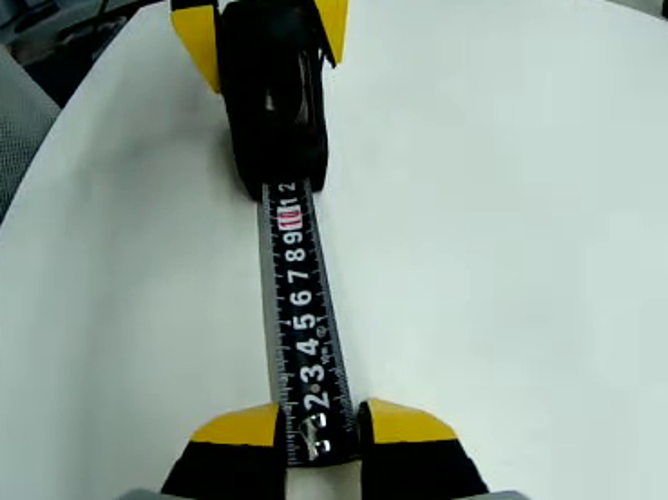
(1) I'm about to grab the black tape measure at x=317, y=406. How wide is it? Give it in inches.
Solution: roughly 0.9 in
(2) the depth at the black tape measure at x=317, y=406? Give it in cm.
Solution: The black tape measure at x=317, y=406 sits about 11.6 cm away.
